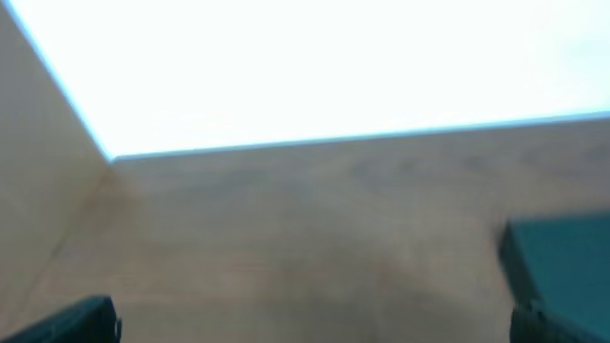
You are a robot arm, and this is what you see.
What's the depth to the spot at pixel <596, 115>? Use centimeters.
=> The camera is 71.5 centimeters from the spot at pixel <596, 115>.
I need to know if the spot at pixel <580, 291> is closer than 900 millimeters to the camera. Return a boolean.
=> True
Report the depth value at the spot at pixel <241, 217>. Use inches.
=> Looks like 27.0 inches.
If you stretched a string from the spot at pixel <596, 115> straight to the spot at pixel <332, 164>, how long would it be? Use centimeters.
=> approx 48.8 centimeters
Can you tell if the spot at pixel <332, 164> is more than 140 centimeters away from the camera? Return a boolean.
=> False
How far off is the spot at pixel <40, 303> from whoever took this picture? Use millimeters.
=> Looks like 626 millimeters.
